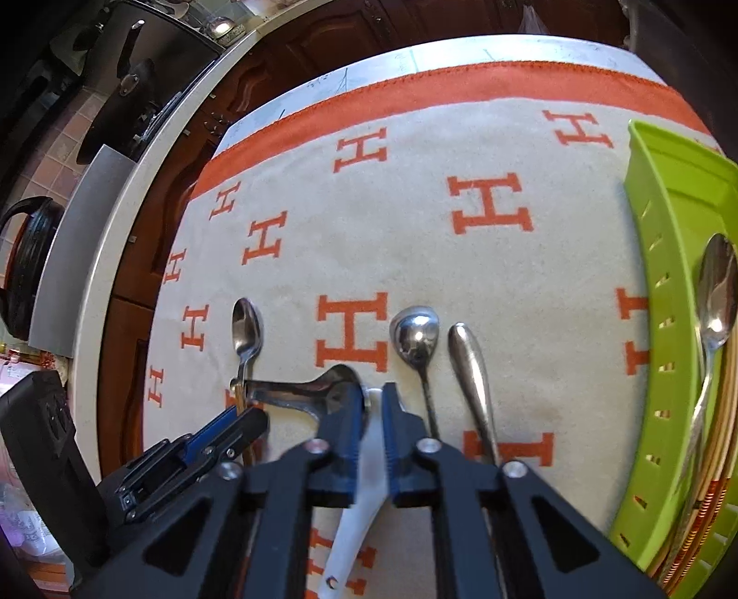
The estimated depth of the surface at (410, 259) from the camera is 15.8cm.
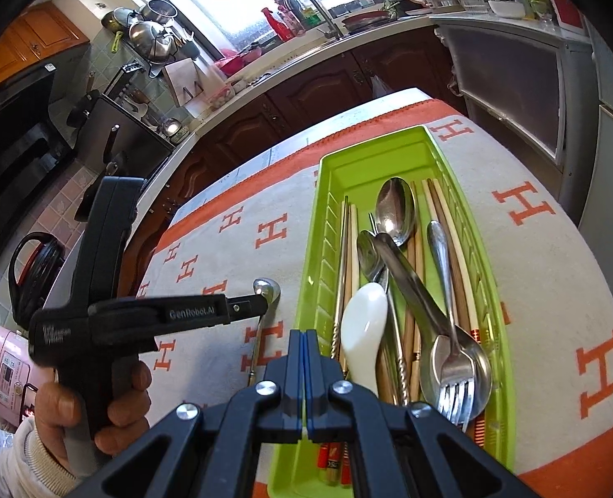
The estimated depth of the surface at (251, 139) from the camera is 99.1cm.
